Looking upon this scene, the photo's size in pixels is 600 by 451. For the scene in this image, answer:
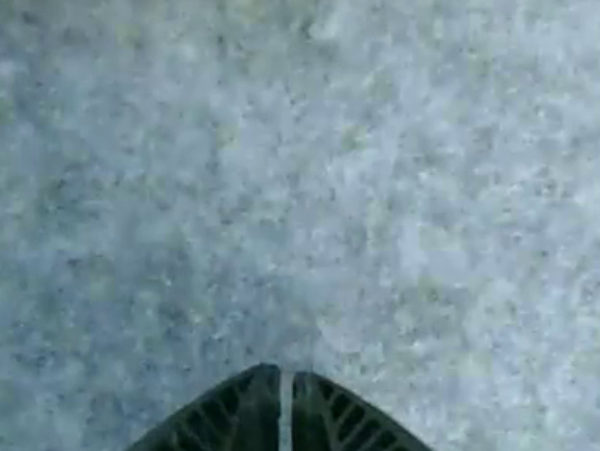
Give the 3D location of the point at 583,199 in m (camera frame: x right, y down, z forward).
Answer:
(0.055, -0.005, 0.136)

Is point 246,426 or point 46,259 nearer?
point 246,426

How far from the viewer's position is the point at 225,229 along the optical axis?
141 millimetres

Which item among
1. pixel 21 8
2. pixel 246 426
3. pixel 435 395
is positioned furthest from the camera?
pixel 21 8

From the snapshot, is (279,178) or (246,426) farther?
(279,178)

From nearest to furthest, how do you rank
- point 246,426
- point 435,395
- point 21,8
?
point 246,426, point 435,395, point 21,8

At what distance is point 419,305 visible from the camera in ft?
0.443

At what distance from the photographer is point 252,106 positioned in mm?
145

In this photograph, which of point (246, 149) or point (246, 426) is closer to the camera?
point (246, 426)

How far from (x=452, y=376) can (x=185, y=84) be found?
79mm

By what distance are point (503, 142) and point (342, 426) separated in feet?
0.213

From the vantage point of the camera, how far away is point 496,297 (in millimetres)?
134

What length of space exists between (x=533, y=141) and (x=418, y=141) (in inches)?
0.89

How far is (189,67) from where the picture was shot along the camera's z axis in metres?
0.148

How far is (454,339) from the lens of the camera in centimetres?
13.3

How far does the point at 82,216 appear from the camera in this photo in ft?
0.472

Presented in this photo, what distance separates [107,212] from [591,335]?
0.097 m

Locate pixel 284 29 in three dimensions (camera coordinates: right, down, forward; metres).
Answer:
(-0.003, -0.040, 0.147)

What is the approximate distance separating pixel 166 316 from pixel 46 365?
0.97 inches

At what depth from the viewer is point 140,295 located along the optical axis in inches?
5.52

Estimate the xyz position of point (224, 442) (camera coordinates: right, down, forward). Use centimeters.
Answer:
(-1.1, 3.3, 10.7)

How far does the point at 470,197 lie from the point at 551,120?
2.3cm

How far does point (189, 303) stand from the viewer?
0.139 metres
